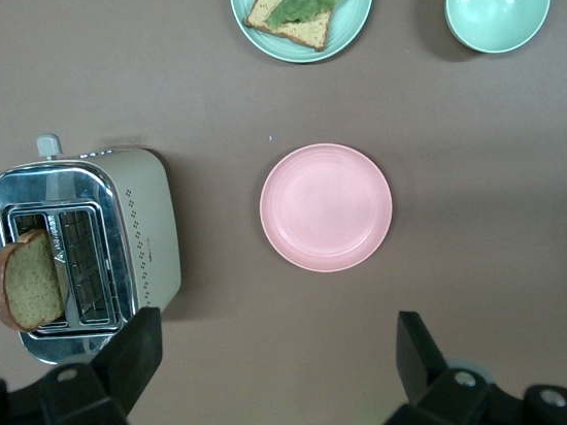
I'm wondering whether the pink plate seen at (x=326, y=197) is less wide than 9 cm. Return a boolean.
false

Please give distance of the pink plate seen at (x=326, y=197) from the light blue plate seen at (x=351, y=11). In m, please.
0.272

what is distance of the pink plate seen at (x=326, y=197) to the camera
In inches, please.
24.4

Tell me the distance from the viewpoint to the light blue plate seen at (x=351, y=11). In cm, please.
56.3

